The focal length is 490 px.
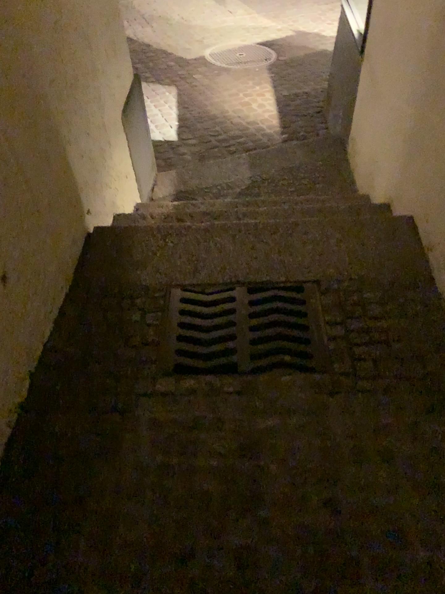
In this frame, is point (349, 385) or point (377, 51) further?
point (377, 51)

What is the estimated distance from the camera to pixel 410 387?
1399mm

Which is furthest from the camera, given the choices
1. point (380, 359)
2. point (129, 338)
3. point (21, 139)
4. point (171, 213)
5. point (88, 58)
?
point (171, 213)

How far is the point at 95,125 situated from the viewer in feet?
6.60

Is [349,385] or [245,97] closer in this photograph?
[349,385]

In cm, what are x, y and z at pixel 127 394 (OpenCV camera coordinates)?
(-27, 30, 143)

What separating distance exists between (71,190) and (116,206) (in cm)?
60

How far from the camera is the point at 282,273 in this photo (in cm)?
176

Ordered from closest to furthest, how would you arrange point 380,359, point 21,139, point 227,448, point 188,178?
point 227,448, point 21,139, point 380,359, point 188,178

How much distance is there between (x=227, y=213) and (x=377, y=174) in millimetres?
800

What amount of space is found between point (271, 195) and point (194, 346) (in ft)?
4.98

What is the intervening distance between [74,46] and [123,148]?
671 millimetres

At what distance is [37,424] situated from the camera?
1378 millimetres

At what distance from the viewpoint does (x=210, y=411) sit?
139cm

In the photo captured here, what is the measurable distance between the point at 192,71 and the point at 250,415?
414 cm

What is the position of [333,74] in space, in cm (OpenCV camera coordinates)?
(79, -153, 346)

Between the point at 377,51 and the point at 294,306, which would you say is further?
the point at 377,51

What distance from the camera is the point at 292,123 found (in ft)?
12.7

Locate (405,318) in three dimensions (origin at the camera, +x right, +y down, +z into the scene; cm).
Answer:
(60, 9, 159)

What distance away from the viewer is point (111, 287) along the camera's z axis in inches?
68.9

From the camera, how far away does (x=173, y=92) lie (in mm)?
4332

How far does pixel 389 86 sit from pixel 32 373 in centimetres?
197

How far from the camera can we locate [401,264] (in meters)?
1.76
